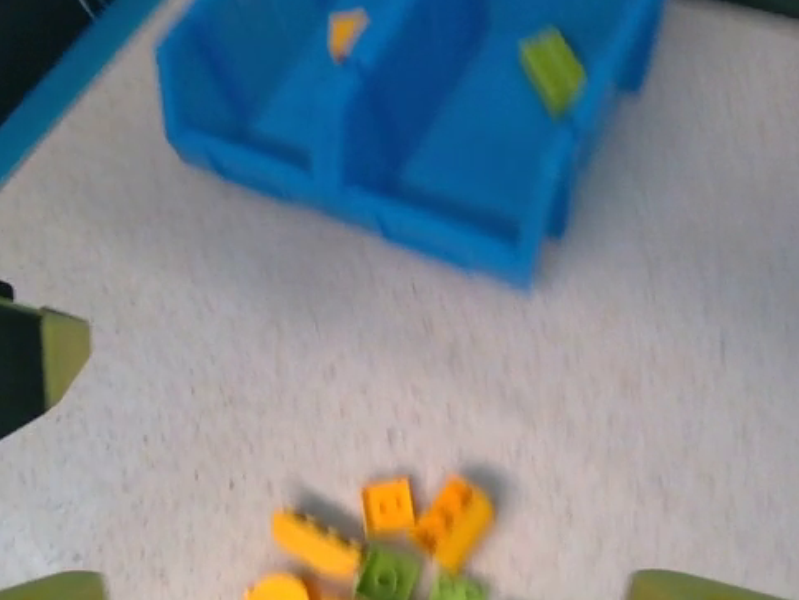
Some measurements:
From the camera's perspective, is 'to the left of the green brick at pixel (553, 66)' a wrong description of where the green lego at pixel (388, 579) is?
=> no
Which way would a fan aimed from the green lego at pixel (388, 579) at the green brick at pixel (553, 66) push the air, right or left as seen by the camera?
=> right
